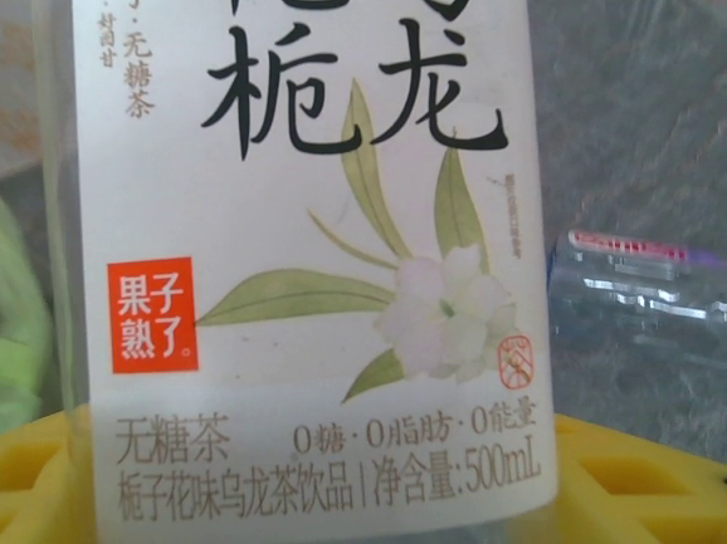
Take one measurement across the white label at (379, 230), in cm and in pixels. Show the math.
Real size ≈ 5.7 cm
Edges: (84, 247), (542, 222)
Apparent size = √((542 − 84)² + (247 − 222)²) = 459 px
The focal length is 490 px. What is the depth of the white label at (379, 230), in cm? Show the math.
Depth = focal length × real size / apparent size = 490 × 5.7 / 459 = 6.1 cm
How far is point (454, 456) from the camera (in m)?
0.058
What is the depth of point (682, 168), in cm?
30.8
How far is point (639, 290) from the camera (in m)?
0.231
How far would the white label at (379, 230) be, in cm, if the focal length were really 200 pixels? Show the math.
Depth = focal length × real size / apparent size = 200 × 5.7 / 459 = 2.5 cm
